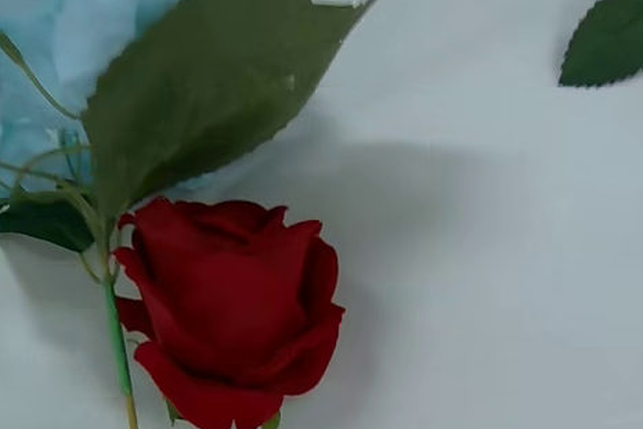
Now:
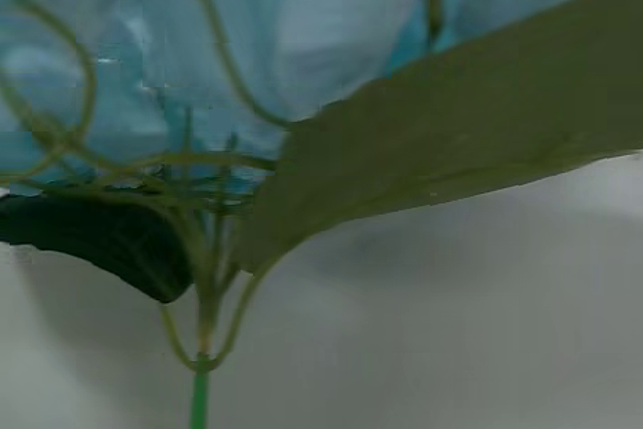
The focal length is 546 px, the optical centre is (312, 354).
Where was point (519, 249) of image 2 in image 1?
[293, 203]
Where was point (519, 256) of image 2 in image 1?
[293, 207]
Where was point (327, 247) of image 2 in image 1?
hidden
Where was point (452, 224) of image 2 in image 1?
[254, 191]
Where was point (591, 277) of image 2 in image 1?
[335, 215]
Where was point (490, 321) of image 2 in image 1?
hidden
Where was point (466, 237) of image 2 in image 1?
[262, 198]
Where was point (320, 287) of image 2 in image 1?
hidden
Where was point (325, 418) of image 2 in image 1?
hidden
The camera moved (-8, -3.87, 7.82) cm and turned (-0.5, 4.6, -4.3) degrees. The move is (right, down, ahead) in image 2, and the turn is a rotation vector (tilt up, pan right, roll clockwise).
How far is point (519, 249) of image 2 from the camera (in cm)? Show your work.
Same point in image 1: (293, 203)
Lens distortion: small
Without the rotation = (293, 203) rotated by (0.5, -4.6, 4.3) degrees = (261, 194)
Shift in x = 261 - 519 = -258 px
Pixels from centre = 261 - 312 = -51 px
Depth = (focal length × move right - pixels from centre × move ahead) / shift = (546 × (-8) - (-51) × 7.82) / (-258) = (-4368 - (-398.82)) / (-258) = -3969.18 / (-258) = 15.4 cm
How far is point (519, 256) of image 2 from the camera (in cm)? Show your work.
Same point in image 1: (293, 207)
Lens distortion: small
Without the rotation = (293, 207) rotated by (0.5, -4.6, 4.3) degrees = (260, 198)
Shift in x = 260 - 519 = -259 px
Pixels from centre = 260 - 312 = -52 px
Depth = (focal length × move right - pixels from centre × move ahead) / shift = (546 × (-8) - (-52) × 7.82) / (-259) = (-4368 - (-406.64)) / (-259) = -3961.36 / (-259) = 15.3 cm
